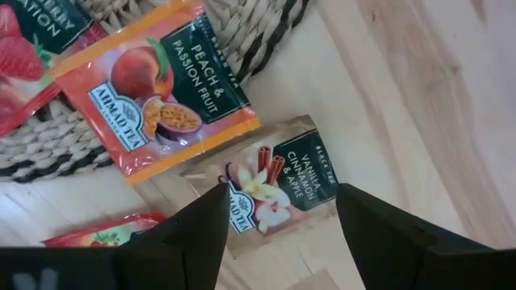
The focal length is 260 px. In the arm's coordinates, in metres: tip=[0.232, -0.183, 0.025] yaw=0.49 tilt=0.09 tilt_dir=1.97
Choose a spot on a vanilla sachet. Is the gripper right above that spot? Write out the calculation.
Vanilla sachet: at (278, 184)
Going straight down, the gripper lands at: (277, 162)
Offset right in the image ≈ 0.001 m
Offset up in the image ≈ -0.014 m
Image right, in the arm's axes = (cos(yaw), sin(yaw)) = (cos(0.49), sin(0.49)) = (0.882, 0.471)
Image up, in the arm's axes = (-sin(yaw), cos(yaw)) = (-0.471, 0.882)
Move = offset right × image right + offset up × image up = 0.001 × (0.882, 0.471) + (-0.014) × (-0.471, 0.882) = (0.007, -0.012) m
New position = tip + move = (0.232, -0.183) + (0.007, -0.012) = (0.239, -0.195) m
Length of the move = √(0.007² + (-0.012)²) = 0.014 m
Lined up (within 0.02 m)? 0.014 < 0.02, so yes
